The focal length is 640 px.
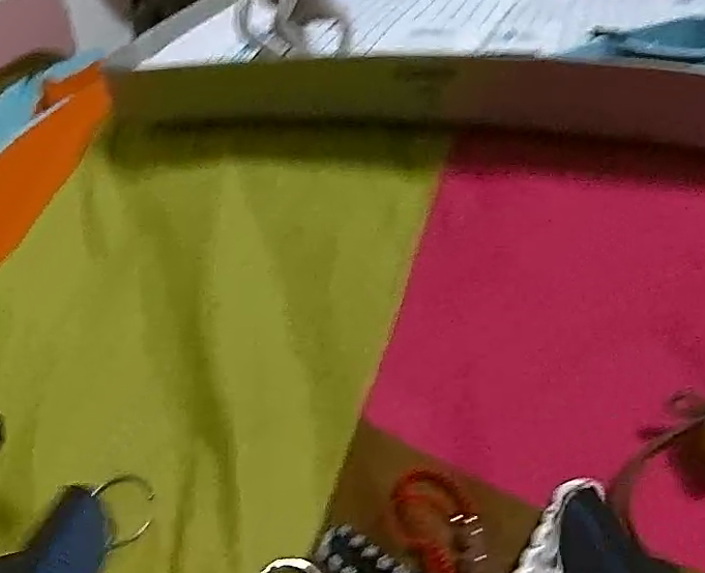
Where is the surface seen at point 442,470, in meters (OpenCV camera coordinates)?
(0.027, 0.055, 0.184)

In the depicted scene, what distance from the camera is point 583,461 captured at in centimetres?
17.1

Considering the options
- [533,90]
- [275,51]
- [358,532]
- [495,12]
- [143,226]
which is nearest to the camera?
[358,532]

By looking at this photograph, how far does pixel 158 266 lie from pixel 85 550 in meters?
0.189

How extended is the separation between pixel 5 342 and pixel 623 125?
27.6cm

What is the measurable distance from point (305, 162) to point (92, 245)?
116 mm

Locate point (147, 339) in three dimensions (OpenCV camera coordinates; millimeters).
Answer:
(-84, 21, 250)

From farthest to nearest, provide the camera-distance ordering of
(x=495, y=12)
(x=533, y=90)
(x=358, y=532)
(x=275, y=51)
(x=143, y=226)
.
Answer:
(x=495, y=12), (x=143, y=226), (x=275, y=51), (x=533, y=90), (x=358, y=532)

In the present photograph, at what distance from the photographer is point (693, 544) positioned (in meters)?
0.144

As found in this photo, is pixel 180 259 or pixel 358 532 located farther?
pixel 180 259

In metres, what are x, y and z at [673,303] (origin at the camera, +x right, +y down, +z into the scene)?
(0.103, 0.004, 0.187)

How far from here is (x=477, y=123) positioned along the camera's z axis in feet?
0.783

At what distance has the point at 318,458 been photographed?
19.9 cm

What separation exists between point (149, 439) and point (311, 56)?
0.159 metres

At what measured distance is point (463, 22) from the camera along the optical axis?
333mm

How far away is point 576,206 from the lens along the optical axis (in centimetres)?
21.5

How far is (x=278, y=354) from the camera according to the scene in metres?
0.226

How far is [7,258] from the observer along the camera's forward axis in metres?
0.299

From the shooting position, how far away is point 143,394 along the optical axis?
23.3 cm

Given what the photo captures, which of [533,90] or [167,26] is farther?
[167,26]

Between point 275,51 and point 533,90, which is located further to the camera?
point 275,51

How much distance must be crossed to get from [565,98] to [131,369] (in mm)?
195

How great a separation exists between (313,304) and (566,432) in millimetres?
103
